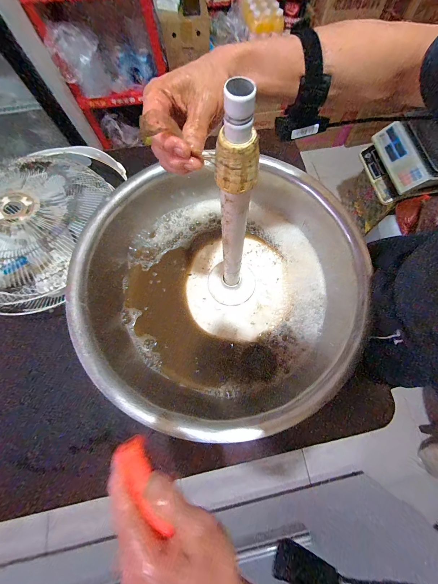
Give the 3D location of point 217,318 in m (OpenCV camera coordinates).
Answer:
(0.002, 0.059, 0.610)

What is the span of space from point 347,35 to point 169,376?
635mm

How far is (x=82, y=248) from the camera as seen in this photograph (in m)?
0.526

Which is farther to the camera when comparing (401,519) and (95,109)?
(95,109)

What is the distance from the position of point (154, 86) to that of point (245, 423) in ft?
1.606

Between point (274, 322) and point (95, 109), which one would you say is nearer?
point (274, 322)

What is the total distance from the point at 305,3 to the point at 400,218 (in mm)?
1173

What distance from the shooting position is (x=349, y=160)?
1.472 m

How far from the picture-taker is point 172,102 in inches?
9.08

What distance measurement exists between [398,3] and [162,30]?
1.086 metres

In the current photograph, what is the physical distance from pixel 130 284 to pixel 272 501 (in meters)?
1.143

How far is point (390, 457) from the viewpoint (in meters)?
1.256

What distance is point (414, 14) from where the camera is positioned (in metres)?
1.014

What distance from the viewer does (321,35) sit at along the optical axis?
9.42 inches

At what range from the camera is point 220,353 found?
603 millimetres

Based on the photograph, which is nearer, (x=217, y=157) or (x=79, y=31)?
(x=217, y=157)

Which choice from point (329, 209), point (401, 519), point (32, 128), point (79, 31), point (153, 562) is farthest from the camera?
point (32, 128)

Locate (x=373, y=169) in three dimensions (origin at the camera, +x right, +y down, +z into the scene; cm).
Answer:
(73.4, -58.0, 106.1)

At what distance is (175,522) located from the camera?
22.4cm

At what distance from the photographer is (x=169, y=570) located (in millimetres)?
209

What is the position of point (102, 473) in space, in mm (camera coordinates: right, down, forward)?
(-263, 415, 620)

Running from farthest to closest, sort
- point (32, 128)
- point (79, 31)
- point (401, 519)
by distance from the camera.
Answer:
1. point (32, 128)
2. point (401, 519)
3. point (79, 31)

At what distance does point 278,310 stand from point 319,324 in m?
0.102
